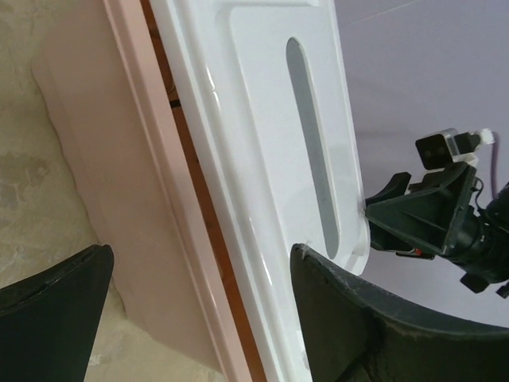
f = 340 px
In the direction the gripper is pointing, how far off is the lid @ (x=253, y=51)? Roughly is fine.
10 centimetres
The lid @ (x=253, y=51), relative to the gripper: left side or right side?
right
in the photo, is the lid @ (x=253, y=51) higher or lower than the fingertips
higher
